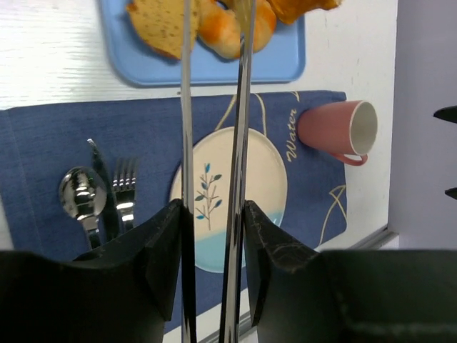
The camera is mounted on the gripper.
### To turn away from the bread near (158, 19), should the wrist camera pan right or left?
right

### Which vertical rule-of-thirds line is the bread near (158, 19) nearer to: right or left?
left

